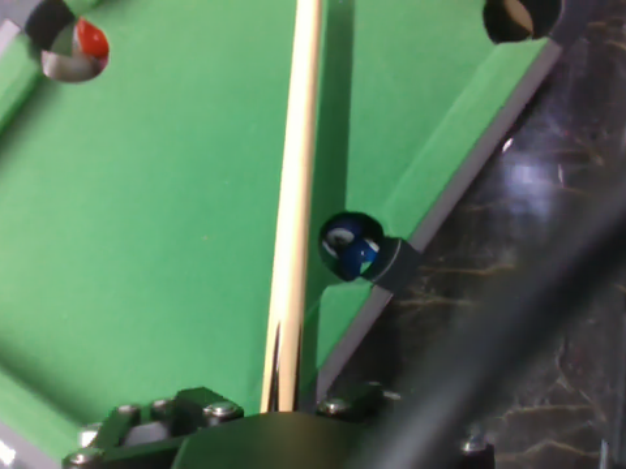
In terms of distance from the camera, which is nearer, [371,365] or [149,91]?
[149,91]

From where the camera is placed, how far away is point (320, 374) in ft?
0.905

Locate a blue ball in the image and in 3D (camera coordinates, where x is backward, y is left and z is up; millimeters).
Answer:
(355,254), at (-307, -22, -11)

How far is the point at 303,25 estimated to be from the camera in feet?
0.748

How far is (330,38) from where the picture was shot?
0.300 meters

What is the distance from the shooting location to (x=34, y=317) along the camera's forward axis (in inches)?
11.30

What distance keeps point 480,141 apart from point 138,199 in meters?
0.169

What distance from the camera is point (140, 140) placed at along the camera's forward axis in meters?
0.294

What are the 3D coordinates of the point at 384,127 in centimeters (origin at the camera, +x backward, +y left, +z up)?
(-29.8, -3.6, 5.4)

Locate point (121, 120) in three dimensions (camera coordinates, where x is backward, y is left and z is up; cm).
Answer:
(-29.4, 9.7, 5.8)

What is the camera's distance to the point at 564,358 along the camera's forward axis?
345 mm

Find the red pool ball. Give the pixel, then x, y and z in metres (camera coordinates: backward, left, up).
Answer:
(91, 42), at (-0.315, 0.120, 0.104)

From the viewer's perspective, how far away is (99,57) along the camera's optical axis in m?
0.318

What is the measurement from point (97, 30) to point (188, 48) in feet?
0.161

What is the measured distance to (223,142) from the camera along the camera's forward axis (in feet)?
0.969

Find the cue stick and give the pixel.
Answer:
(296,196)

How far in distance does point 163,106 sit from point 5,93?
74mm

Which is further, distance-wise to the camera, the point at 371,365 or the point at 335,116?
the point at 371,365

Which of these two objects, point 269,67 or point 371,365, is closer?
point 269,67

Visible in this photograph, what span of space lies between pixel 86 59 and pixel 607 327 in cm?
32.9
